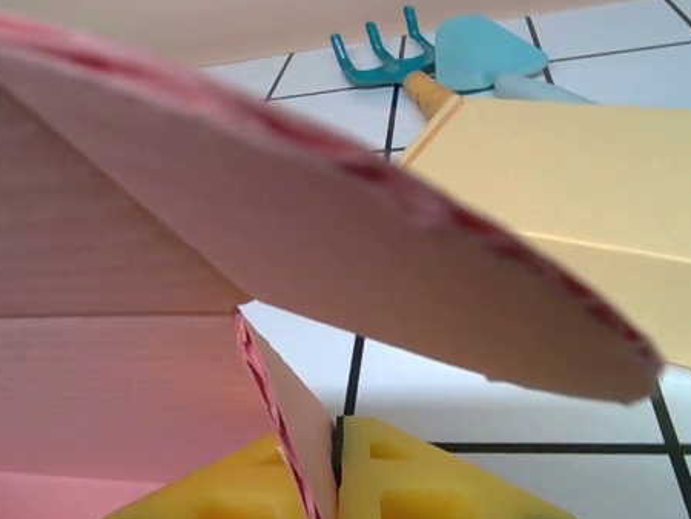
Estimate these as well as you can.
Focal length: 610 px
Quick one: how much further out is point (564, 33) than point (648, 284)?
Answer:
Roughly 251 millimetres
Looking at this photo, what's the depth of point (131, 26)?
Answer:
Roughly 570 millimetres
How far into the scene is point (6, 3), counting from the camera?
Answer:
Roughly 574 millimetres
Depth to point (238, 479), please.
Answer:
Roughly 73 millimetres
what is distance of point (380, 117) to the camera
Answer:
Roughly 395 millimetres
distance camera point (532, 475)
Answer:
Roughly 185 millimetres
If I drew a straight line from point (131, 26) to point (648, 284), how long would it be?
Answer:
Roughly 536 millimetres
